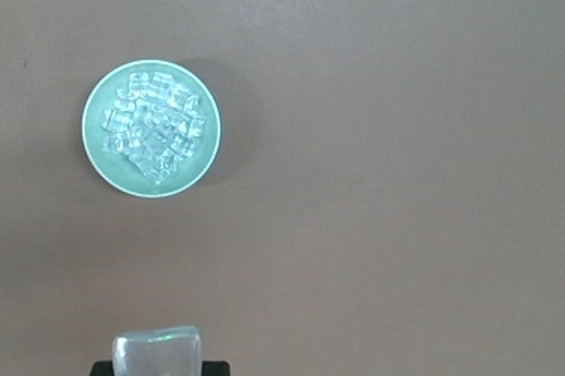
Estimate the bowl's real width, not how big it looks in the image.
about 5.3in

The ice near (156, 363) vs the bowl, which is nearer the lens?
the ice

